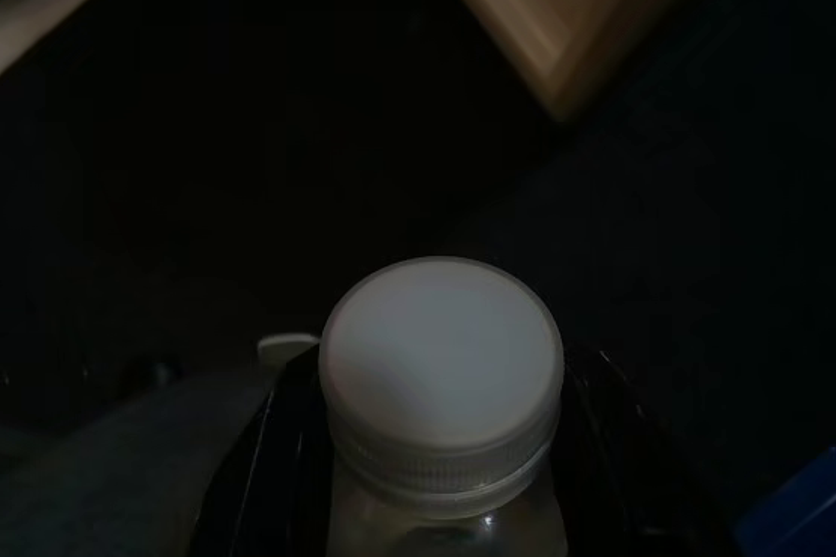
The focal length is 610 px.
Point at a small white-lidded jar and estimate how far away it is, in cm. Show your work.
Position in the image: (440, 354)
Opposite edges: (332, 432), (555, 430)
Apparent span = sqrt((555 - 332)^2 + (432 - 430)^2) = 223 px
True span: about 2.9 cm
Distance = focal length * true span / apparent span = 610 * 2.9 / 223 = 7.9 cm
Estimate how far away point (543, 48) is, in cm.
55.0
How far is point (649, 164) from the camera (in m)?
0.57
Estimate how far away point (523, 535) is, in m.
0.10
